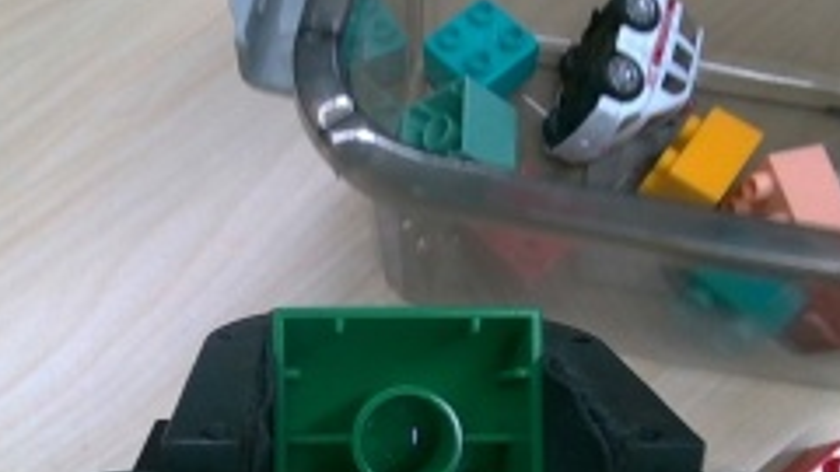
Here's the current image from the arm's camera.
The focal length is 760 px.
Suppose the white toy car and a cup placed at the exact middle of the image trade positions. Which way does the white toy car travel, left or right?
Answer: left
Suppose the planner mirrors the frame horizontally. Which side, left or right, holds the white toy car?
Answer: left
